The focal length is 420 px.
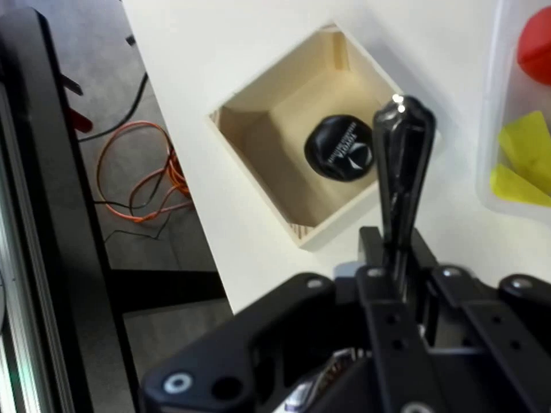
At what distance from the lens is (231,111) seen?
0.351 metres

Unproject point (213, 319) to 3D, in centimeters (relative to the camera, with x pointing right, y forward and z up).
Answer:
(-18.5, 129.9, -34.5)

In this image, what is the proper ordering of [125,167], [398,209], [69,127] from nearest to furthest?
[398,209] → [69,127] → [125,167]

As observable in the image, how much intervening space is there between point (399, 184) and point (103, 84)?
5.057 feet

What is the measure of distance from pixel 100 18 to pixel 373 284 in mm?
1702

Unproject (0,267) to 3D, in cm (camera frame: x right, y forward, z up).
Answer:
(-24.2, 39.5, -5.4)

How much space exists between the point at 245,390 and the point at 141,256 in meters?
1.328

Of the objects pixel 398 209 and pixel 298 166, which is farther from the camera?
pixel 298 166

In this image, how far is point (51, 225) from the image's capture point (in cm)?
43.4

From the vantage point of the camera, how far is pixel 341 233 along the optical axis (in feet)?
1.170

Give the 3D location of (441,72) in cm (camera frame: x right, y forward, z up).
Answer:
(14.7, 36.2, 11.9)

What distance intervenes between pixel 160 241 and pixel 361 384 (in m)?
1.308

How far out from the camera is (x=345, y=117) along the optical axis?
32.1cm

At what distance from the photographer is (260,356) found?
0.313 ft

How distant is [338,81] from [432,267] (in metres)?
0.282

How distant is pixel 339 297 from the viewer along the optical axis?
0.400 feet

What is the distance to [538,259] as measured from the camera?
1.045 feet

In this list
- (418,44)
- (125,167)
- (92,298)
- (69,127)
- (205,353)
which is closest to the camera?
(205,353)

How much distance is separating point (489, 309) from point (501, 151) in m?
0.259

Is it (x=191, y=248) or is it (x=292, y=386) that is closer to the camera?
(x=292, y=386)

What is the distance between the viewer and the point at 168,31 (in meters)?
0.433

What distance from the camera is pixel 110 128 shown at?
4.765ft

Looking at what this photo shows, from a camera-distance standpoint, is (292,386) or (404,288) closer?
(292,386)
